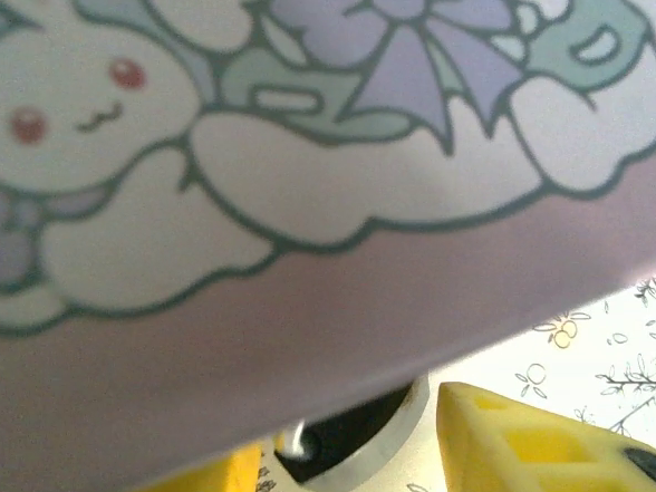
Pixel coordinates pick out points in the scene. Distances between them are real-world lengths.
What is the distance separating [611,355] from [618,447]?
7.1cm

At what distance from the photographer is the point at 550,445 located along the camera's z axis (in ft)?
0.231

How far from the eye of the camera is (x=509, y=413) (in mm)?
74

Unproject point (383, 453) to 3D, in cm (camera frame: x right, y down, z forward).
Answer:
(1.3, 4.9, 10.2)

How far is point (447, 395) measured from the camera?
0.276 feet

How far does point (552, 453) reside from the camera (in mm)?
71

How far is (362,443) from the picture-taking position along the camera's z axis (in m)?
0.102

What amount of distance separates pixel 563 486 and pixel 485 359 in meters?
0.055

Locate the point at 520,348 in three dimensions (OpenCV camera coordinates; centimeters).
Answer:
(5.2, 2.8, 11.5)

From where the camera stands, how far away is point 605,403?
119 mm

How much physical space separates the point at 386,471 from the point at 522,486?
0.176 feet

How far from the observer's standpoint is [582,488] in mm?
58

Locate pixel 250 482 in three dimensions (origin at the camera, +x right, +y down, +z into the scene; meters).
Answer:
(-0.015, 0.047, 0.086)

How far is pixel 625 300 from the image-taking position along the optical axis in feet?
0.411

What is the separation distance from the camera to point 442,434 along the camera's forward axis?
0.294 feet

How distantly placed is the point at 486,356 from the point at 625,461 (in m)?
0.054
